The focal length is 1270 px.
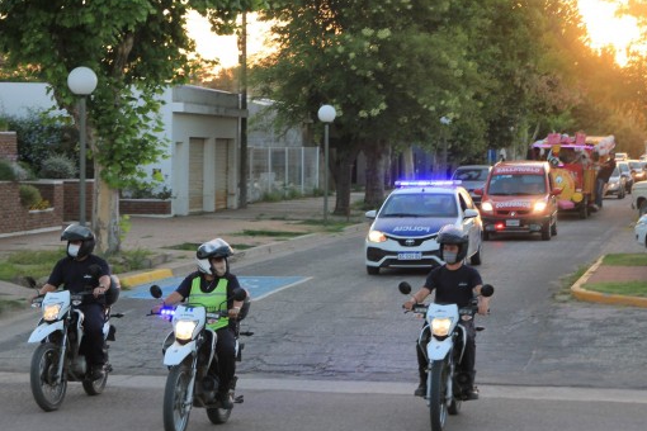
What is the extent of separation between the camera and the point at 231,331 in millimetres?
9825

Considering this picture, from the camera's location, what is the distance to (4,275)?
65.3 feet

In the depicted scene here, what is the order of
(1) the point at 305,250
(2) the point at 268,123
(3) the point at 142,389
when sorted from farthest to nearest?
(2) the point at 268,123, (1) the point at 305,250, (3) the point at 142,389

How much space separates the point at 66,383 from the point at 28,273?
955 centimetres

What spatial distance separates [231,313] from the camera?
9697mm

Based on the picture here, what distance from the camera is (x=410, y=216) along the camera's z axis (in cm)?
2299

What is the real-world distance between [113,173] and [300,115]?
18.3 meters

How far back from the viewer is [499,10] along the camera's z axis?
47380 millimetres

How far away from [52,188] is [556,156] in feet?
62.1

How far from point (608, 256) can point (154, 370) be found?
13.1 meters

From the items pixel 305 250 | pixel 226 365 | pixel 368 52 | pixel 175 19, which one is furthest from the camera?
pixel 368 52

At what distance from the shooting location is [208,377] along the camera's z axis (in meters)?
9.72

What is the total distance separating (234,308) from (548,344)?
556 centimetres

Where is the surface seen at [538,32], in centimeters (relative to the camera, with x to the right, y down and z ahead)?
(816, -696, 4802)

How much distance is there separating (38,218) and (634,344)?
1958cm

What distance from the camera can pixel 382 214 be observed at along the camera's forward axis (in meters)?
23.1

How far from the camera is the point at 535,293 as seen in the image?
62.5 ft

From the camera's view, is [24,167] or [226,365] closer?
[226,365]

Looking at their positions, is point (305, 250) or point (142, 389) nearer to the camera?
point (142, 389)

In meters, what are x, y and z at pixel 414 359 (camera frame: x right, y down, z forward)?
(0.96, 1.52, 13.38)

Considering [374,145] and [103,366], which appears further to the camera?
[374,145]

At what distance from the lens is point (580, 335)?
48.3 feet

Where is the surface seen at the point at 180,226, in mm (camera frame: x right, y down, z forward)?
(-3885, 293, 34677)
